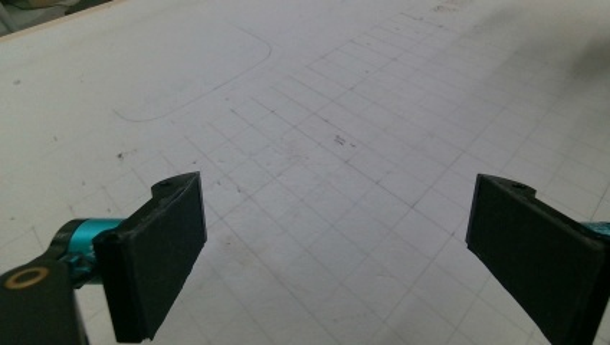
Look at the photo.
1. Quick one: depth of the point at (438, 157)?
around 19.6 centimetres
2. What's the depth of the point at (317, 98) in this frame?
around 23.7 centimetres
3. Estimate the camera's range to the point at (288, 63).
around 26.9 centimetres
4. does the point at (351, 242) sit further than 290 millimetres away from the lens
no
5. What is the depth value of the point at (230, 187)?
around 18.6 centimetres
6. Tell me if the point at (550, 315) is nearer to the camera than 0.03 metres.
no
